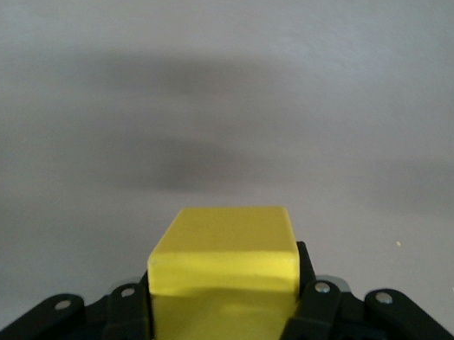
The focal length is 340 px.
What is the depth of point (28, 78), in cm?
31.7
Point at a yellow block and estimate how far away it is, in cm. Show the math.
Location: (223, 270)
Edge pixels: (148, 274), (299, 274)
Apparent size = 299 - 148 = 151 px
True size ~ 5.1 cm
Distance from the camera = focal length * true size / apparent size = 340 * 5.1 / 151 = 11.5 cm
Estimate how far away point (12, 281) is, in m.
0.366
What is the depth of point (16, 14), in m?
0.305
